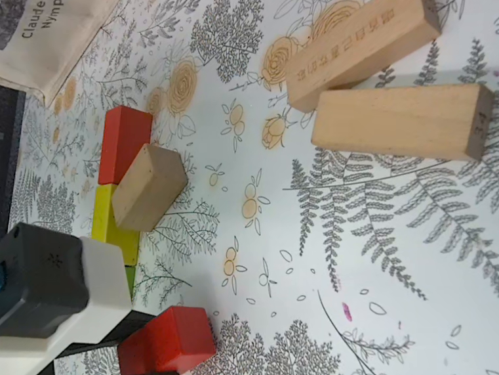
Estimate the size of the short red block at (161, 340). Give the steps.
Physical span ≈ 5.9 cm
Edges: (122, 342), (213, 338)
Span in the image = sqrt((213 - 122)^2 + (342 - 338)^2) = 91 px
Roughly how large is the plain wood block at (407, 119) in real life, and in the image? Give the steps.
Physical span ≈ 7.5 cm
Edges: (316, 117), (488, 122)
Span in the image = sqrt((488 - 316)^2 + (122 - 117)^2) = 172 px
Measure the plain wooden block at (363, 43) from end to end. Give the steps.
Physical span ≈ 7.5 cm
Edges: (287, 95), (427, 2)
Span in the image = sqrt((427 - 287)^2 + (95 - 2)^2) = 168 px
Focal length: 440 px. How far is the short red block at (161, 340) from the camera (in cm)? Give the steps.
Depth = focal length * physical span / span in the image = 440 * 5.9 / 91 = 28.5 cm
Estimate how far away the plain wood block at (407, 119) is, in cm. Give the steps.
Depth = focal length * physical span / span in the image = 440 * 7.5 / 172 = 19.2 cm
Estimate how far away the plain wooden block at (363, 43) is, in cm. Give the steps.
Depth = focal length * physical span / span in the image = 440 * 7.5 / 168 = 19.6 cm
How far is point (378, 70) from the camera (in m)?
0.208
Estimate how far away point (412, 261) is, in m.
0.186
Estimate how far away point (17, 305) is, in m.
0.147
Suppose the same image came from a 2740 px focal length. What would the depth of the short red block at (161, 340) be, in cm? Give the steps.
Depth = focal length * physical span / span in the image = 2740 * 5.9 / 91 = 177.6 cm
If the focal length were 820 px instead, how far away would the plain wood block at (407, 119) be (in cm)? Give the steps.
Depth = focal length * physical span / span in the image = 820 * 7.5 / 172 = 35.8 cm
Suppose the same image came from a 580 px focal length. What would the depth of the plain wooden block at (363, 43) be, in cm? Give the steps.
Depth = focal length * physical span / span in the image = 580 * 7.5 / 168 = 25.9 cm
